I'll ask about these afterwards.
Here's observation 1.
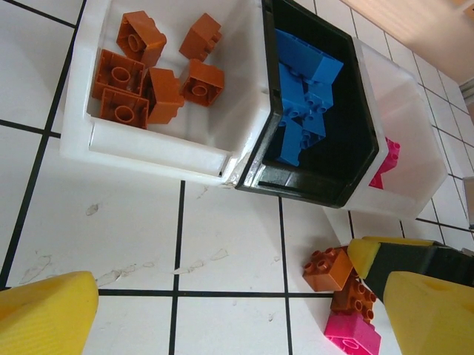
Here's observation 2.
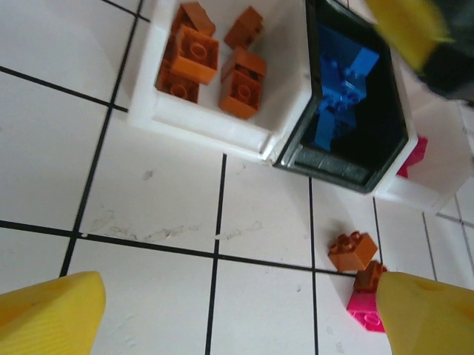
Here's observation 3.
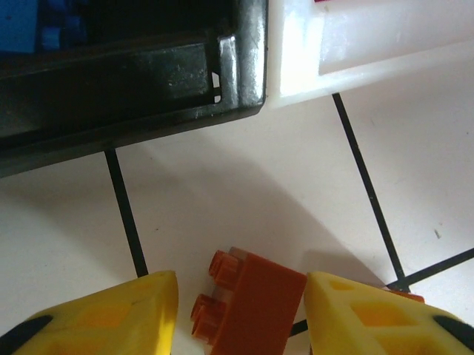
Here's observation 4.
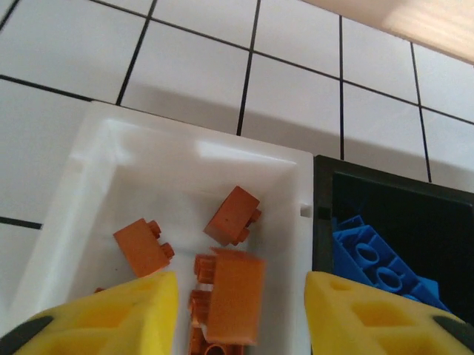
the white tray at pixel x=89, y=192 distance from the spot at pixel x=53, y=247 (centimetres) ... 3
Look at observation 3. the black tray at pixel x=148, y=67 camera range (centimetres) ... 8
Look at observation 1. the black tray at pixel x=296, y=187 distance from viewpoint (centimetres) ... 25
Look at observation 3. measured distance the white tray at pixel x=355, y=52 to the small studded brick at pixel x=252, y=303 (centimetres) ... 8
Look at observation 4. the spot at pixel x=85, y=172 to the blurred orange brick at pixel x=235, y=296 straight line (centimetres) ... 9
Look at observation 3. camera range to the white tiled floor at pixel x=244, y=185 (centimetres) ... 12
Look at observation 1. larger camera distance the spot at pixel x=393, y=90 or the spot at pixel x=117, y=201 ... spot at pixel x=393, y=90
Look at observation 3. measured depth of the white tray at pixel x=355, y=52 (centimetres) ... 9
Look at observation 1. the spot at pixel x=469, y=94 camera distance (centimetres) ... 74
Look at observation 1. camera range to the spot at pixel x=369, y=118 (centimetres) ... 27
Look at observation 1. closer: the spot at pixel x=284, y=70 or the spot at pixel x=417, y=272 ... spot at pixel x=417, y=272
